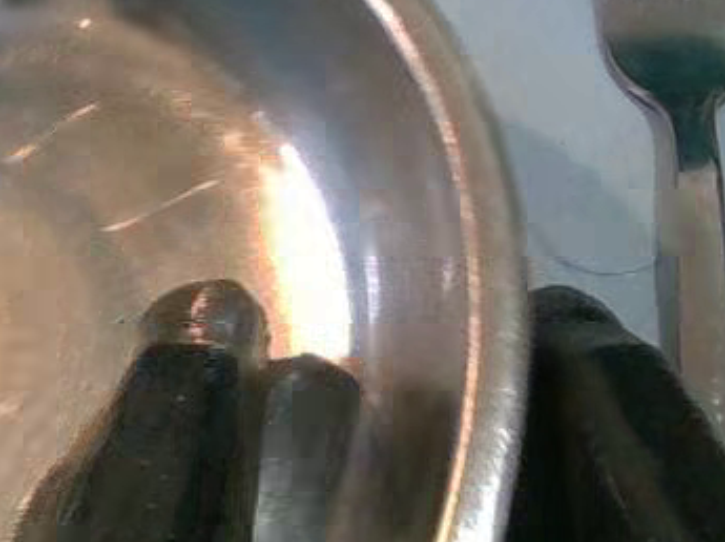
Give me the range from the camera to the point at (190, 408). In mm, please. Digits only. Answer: 71
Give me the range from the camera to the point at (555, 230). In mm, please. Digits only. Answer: 115
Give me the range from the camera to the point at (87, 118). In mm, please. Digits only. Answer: 141
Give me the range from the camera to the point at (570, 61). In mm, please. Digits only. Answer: 132
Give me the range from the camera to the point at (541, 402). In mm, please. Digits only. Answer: 82
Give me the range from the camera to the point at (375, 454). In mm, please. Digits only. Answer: 103
